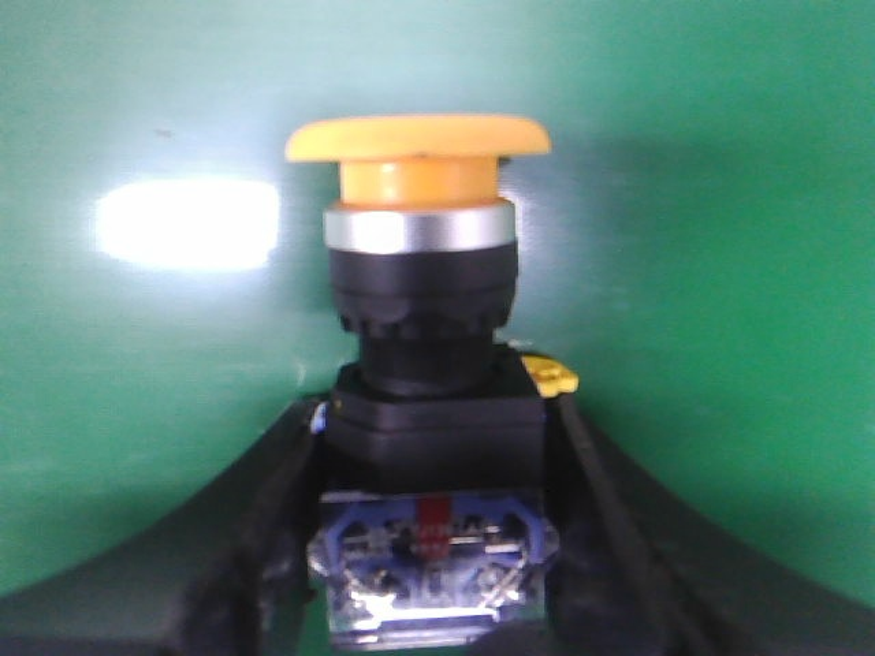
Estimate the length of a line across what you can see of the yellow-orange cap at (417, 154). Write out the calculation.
Real span ≈ 1.2 cm
Opposite edges: (417, 116), (417, 207)
Apparent span = 207 - 116 = 91 px
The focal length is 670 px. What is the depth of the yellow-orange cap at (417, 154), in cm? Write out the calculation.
Distance from the camera = focal length * real span / apparent span = 670 * 1.2 / 91 = 8.8 cm
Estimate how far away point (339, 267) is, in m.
0.10
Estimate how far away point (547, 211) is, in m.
0.12
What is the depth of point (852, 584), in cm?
14.0
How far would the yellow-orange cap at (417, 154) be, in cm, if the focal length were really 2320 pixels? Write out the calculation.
Distance from the camera = focal length * real span / apparent span = 2320 * 1.2 / 91 = 30.6 cm
